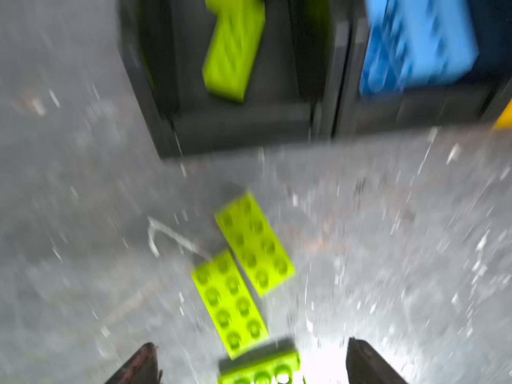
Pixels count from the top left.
From this photo, how wide is the green brick seen at (241, 327) (centimeters)? Format: JSON

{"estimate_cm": 3.1}

What size is the lime green lego seen at (251, 237) along its longest edge (centimeters)? Format: JSON

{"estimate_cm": 6.5}

How long would a straight line from the lime green lego seen at (251, 237) to the black bin seen at (195, 122) be (centimeters)? Format: JSON

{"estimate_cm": 8.3}

The lime green lego seen at (251, 237) width (centimeters)? Format: JSON

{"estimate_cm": 3.2}

Check the length of the green brick seen at (241, 327). In centimeters, please. Format: JSON

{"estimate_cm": 6.4}

